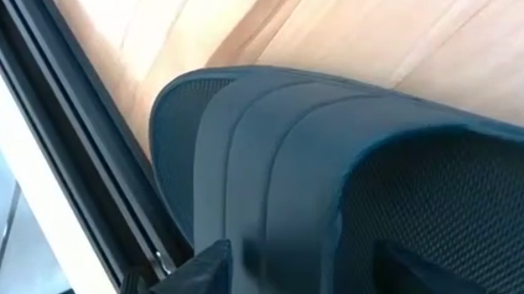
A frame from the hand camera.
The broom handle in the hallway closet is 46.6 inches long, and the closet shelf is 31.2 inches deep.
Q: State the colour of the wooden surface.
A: The wooden surface is light brown.
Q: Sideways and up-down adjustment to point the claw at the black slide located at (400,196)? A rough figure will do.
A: 32 millimetres right / 14 millimetres up
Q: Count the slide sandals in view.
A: One
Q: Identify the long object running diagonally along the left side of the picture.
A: A dark grooved rail or track
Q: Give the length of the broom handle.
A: 46.6 inches
